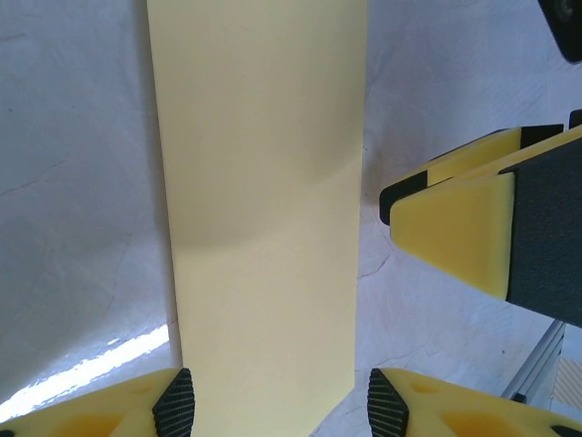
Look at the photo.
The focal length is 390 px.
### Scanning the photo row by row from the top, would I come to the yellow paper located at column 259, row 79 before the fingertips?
Yes.

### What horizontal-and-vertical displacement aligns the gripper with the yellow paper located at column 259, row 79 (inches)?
0.2 inches left, 2.5 inches up.

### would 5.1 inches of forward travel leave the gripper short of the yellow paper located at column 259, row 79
No.

